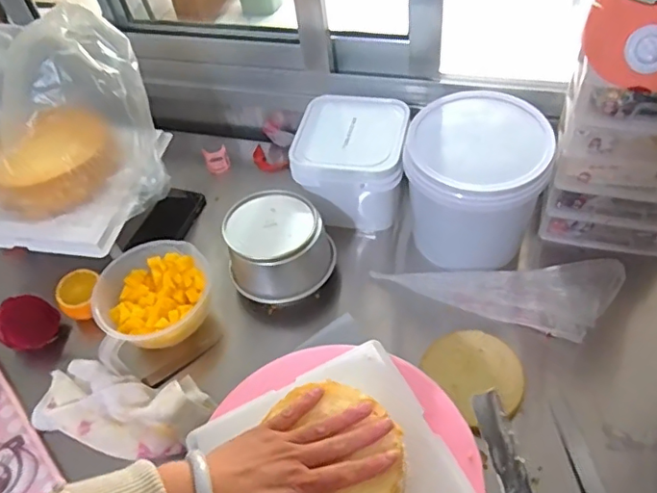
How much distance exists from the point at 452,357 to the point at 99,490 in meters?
0.452

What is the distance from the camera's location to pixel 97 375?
75.9 centimetres

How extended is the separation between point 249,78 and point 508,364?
2.121 ft

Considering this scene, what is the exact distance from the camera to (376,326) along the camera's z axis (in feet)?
3.459

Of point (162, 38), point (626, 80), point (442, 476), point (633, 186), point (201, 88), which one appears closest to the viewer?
point (442, 476)

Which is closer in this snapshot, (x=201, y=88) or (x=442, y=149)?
(x=442, y=149)

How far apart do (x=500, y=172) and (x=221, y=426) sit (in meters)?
0.463

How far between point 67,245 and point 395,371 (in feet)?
1.660

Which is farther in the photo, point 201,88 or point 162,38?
point 201,88

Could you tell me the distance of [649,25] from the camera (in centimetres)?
55.4

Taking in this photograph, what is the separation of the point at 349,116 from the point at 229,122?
0.318m

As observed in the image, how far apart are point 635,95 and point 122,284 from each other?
2.325ft

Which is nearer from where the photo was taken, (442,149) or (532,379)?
(442,149)

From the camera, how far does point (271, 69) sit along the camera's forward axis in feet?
3.139

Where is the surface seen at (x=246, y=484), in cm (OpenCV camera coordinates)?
(-6.4, 18.9, 43.9)

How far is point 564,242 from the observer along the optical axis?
0.844 metres

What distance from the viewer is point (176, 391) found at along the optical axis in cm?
70.1

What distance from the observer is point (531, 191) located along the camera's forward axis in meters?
0.712

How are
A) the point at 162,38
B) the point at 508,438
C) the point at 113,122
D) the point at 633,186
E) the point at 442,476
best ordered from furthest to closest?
the point at 162,38
the point at 113,122
the point at 633,186
the point at 442,476
the point at 508,438

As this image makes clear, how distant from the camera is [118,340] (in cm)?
71.7

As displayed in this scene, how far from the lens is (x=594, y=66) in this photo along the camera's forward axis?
0.611 metres

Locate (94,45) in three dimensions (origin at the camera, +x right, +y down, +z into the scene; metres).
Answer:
(-0.316, -0.272, 0.761)

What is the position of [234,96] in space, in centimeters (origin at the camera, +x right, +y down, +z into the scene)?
(-17.4, -27.7, 102.9)
